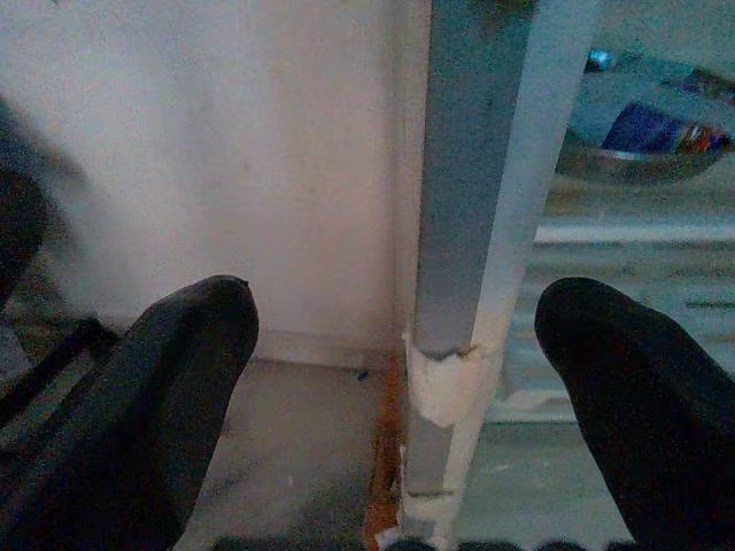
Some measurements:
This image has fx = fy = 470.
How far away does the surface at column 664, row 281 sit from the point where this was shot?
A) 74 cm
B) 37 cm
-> B
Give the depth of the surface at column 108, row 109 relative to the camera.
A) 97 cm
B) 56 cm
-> B
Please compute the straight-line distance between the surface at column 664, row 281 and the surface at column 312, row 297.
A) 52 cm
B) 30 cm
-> A
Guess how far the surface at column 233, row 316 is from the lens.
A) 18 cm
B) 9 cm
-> B
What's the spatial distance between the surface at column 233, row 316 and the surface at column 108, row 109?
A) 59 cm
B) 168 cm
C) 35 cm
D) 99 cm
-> A
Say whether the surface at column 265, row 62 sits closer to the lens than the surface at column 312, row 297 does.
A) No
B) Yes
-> B
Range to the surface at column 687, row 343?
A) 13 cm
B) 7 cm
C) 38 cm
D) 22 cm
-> B
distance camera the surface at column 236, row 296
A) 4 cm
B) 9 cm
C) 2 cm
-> B
